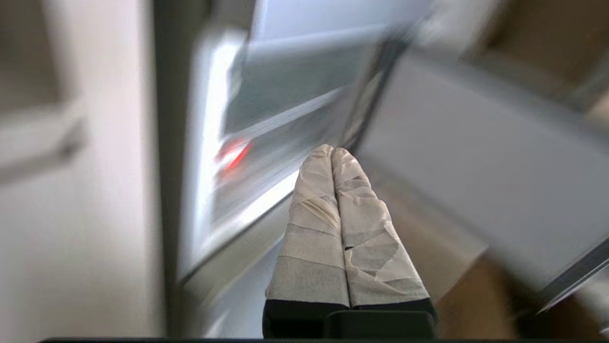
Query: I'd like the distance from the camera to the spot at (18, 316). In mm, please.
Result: 309
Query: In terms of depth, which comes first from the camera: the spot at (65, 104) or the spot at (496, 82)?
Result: spot at (65, 104)
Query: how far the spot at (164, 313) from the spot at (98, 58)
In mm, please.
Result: 455
